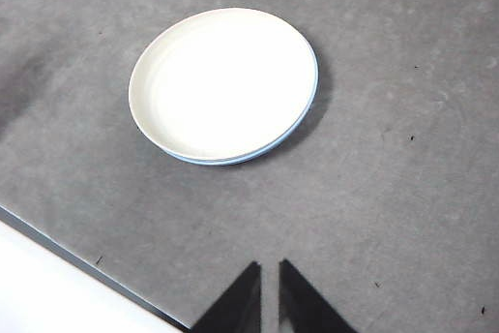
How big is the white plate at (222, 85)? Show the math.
Real span ≈ 19.6 cm
Edges: (160, 147), (286, 22)
Apparent span = sqrt((286 - 160)^2 + (147 - 22)^2) = 177 px
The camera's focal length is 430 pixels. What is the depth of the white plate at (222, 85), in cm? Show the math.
Distance from the camera = focal length * real span / apparent span = 430 * 19.6 / 177 = 47.6 cm
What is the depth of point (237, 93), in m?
0.482
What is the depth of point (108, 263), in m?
0.429
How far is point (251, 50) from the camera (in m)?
0.504
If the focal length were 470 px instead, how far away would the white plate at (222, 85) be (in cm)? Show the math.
Distance from the camera = focal length * real span / apparent span = 470 * 19.6 / 177 = 52.0 cm
